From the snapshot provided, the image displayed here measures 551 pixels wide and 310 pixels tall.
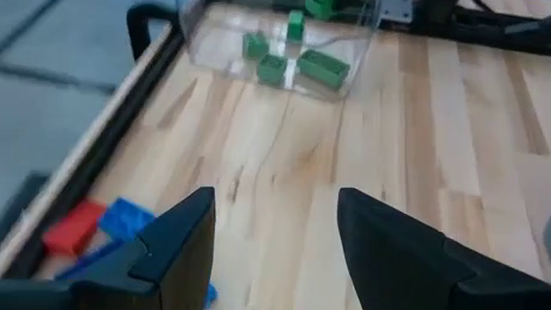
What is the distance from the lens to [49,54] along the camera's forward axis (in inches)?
70.17

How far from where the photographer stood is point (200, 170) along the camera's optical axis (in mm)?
418

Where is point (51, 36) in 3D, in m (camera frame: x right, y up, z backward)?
(-1.166, 0.618, -1.871)

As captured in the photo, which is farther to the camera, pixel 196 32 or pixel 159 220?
pixel 196 32

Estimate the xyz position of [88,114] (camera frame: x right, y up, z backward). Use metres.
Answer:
(-0.797, 0.171, -1.564)

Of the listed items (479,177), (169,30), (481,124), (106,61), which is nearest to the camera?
(479,177)

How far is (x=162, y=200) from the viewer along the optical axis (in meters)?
0.39

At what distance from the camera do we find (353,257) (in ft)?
0.31

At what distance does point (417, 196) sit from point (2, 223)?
664mm

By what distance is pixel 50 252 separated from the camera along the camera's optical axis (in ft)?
1.11

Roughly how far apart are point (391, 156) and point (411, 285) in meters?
0.40

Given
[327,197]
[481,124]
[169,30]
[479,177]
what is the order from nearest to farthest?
[327,197], [479,177], [481,124], [169,30]

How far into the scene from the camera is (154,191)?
0.40 m

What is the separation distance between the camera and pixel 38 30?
189.2 centimetres

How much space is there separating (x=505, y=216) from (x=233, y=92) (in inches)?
13.22

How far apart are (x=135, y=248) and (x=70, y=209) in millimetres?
346

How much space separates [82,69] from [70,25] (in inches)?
15.81

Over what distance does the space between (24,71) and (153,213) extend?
174.5 centimetres

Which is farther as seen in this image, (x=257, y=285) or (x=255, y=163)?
(x=255, y=163)

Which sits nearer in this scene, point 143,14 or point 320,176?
point 320,176

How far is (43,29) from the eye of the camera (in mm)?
1902

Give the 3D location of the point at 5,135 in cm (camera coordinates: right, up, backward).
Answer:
(-109.2, 7.5, -145.3)

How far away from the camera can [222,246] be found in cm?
36.5
